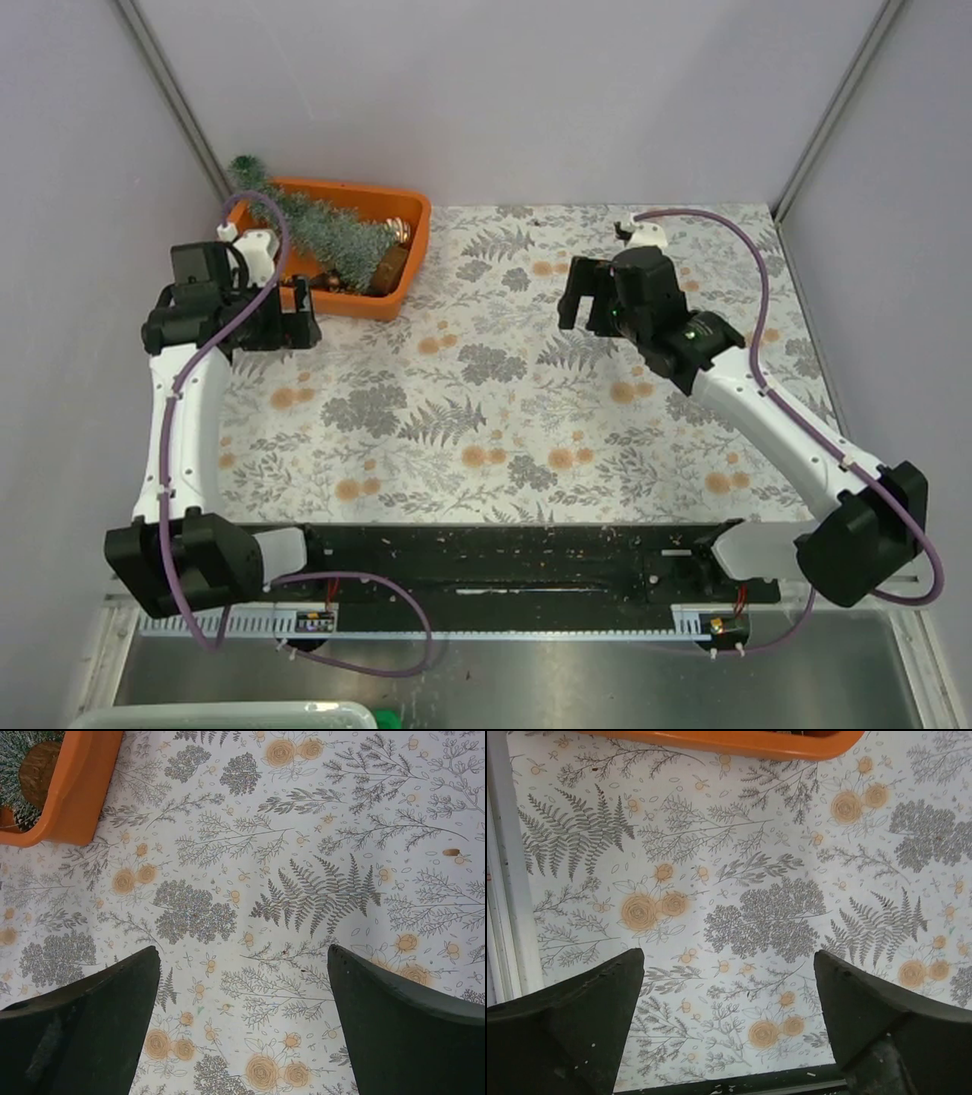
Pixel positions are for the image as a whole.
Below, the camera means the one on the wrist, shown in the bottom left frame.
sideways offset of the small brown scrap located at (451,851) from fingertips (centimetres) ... right by 23.2
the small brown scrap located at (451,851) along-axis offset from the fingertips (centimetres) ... 18.3
